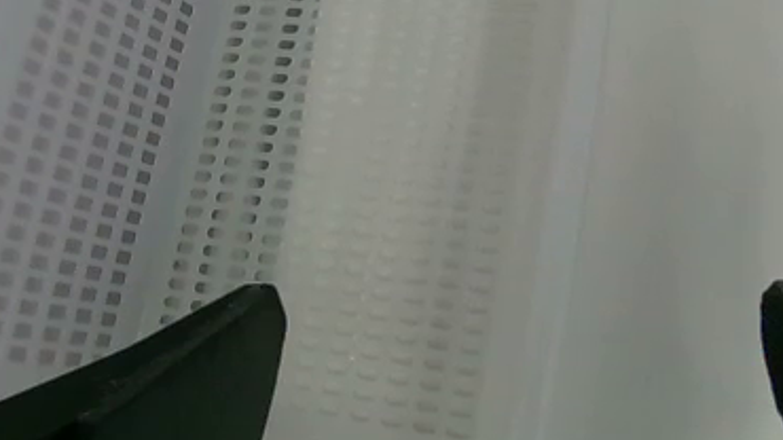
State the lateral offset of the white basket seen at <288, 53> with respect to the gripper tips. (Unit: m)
left: 0.120m
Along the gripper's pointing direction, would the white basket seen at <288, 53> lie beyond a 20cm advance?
yes
